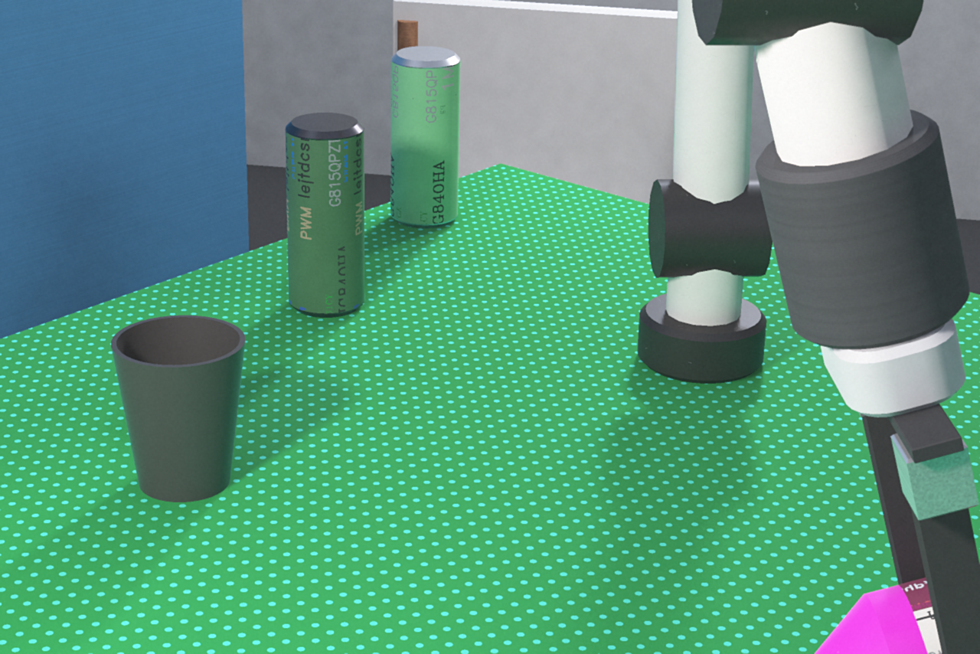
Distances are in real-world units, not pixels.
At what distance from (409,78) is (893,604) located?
79.0cm

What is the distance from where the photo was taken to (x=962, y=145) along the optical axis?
4.313 m

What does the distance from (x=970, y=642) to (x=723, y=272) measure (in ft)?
1.754

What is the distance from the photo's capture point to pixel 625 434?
117.9 centimetres

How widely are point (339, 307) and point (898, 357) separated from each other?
2.262 ft

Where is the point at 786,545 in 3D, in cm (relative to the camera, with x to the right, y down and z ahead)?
(16.2, 11.9, 105.5)

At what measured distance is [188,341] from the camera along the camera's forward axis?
1.111 meters

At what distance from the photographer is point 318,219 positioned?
130.8 centimetres

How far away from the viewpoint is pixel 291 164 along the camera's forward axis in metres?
1.305

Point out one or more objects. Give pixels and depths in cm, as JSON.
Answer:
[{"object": "can", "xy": [325, 214], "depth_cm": 130.7}]

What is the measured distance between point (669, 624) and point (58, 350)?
500 millimetres

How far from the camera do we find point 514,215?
1.546 metres

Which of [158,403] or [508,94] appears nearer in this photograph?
[158,403]

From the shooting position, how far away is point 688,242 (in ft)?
4.001

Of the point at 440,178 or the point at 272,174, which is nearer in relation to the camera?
the point at 440,178

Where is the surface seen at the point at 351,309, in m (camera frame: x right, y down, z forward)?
(-0.096, -0.012, 1.342)

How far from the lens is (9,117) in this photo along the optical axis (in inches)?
65.50

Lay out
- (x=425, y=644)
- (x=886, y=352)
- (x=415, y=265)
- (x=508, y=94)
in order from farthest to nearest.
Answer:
(x=508, y=94)
(x=415, y=265)
(x=425, y=644)
(x=886, y=352)
